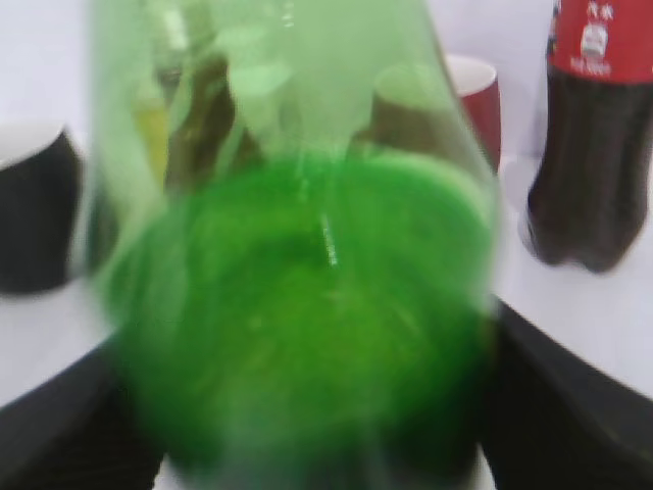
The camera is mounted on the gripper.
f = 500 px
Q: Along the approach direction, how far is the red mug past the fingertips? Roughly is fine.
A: 9in.
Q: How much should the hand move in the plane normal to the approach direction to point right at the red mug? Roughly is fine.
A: 4in to the right, then 1in up.
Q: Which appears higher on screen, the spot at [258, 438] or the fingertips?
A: The fingertips.
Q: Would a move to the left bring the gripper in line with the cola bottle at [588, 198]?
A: No.
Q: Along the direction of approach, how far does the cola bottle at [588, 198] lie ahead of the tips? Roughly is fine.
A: 5in.
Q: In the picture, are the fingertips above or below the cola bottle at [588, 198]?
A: Below.
